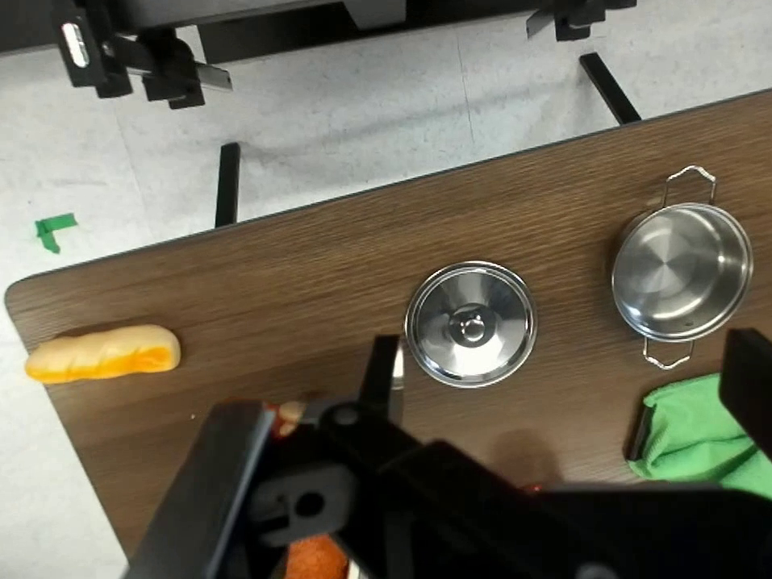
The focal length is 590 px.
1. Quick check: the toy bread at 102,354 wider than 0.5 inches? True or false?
true
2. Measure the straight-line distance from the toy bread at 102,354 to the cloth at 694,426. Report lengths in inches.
approximately 17.7 inches
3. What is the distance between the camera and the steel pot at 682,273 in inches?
approximately 17.6 inches
